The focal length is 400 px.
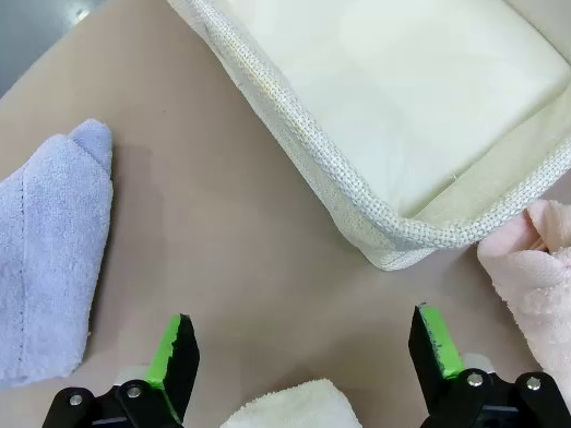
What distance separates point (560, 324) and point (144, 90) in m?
0.306

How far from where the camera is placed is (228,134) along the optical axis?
26.3 centimetres

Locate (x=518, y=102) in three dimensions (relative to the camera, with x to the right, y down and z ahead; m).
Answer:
(0.157, -0.076, 0.228)

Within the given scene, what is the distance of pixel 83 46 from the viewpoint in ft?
0.965

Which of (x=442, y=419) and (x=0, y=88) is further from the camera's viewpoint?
(x=0, y=88)

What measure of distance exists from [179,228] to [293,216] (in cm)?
7.8

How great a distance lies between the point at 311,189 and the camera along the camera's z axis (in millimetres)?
250

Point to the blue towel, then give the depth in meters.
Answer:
(21, 252), 0.197 meters

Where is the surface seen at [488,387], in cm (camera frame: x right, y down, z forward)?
(5.3, 4.5, 8.7)

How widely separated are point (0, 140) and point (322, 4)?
1.015ft

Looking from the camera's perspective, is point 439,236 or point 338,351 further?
point 338,351

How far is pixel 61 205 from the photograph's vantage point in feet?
0.717

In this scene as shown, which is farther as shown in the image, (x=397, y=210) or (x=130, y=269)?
(x=130, y=269)

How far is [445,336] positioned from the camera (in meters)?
0.113

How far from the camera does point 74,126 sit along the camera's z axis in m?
0.285

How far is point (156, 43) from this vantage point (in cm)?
28.1

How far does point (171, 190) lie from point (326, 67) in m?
0.134

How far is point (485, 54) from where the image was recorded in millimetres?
236
